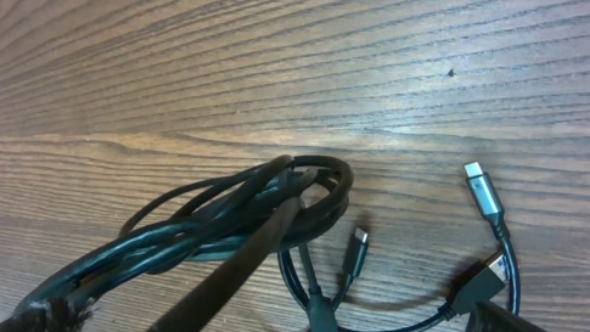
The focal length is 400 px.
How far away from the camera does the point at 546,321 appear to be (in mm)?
213

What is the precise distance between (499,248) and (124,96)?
269 mm

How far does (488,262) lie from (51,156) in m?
0.331

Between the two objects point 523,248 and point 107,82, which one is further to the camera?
point 107,82

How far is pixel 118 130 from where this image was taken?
29.6cm

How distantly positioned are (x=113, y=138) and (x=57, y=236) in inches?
4.18

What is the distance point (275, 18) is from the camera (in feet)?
0.821

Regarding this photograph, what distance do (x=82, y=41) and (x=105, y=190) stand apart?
118 millimetres

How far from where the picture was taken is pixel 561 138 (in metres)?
0.206

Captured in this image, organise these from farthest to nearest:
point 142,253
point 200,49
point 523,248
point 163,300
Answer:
point 163,300
point 200,49
point 523,248
point 142,253

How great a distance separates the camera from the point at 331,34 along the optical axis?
240 mm

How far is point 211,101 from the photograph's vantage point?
0.269m

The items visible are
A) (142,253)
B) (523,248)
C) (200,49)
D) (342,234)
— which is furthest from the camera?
(200,49)

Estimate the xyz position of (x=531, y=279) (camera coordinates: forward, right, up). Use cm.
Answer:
(21.4, 12.6, -6.0)

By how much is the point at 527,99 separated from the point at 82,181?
1.028ft

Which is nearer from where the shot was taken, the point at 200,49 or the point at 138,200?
the point at 200,49

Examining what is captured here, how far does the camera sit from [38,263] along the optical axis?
33.4cm

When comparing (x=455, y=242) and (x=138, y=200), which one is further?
(x=138, y=200)

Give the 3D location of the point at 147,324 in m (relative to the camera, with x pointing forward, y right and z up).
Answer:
(0.299, -0.115, -0.123)

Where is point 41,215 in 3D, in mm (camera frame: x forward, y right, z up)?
(328, -219, -43)

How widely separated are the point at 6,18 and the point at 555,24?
40.2 centimetres

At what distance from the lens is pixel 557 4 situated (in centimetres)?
20.3

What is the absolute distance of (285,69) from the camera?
250mm
